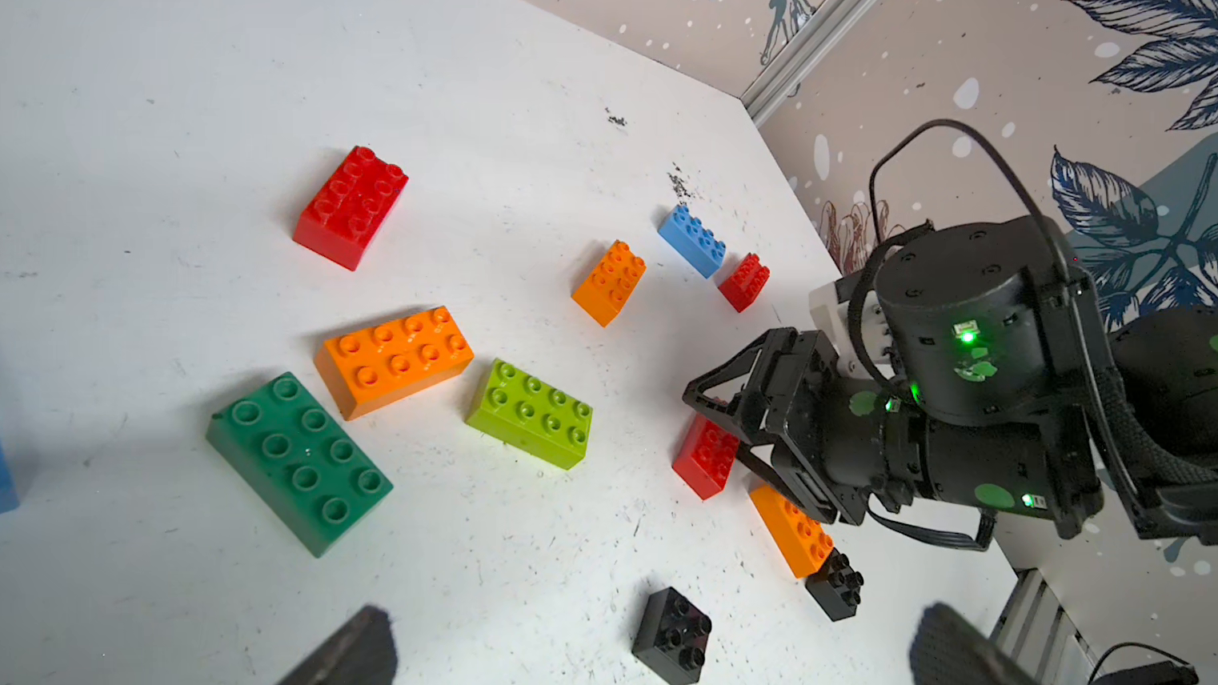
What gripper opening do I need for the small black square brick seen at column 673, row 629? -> 3.6 centimeters
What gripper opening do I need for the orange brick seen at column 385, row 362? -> 3.5 centimeters
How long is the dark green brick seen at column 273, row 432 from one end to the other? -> 6.2 centimeters
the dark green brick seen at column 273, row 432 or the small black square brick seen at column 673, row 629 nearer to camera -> the dark green brick
